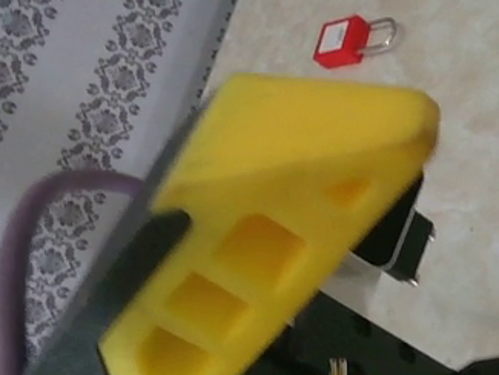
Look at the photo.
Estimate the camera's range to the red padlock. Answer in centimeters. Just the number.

52.8

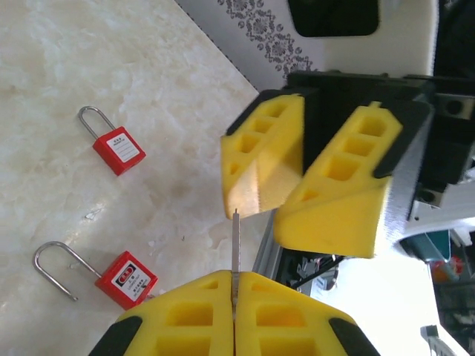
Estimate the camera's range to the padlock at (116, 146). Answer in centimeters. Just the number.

33.0

